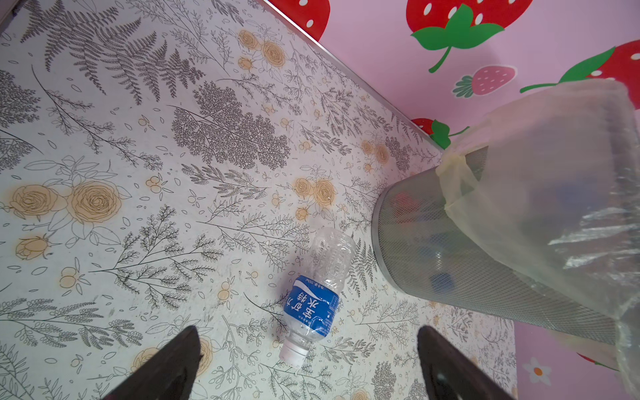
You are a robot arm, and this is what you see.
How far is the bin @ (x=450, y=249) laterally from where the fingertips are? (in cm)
Right 18 cm
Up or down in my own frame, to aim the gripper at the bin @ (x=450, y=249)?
Down
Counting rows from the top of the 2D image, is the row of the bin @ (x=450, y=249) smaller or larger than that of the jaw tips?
Smaller
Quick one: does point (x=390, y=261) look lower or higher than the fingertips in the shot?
Higher
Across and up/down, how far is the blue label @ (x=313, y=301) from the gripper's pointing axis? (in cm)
Right 1 cm, then down 10 cm
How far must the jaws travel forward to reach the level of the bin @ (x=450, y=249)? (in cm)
17 cm
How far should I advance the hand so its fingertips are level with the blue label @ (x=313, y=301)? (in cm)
12 cm
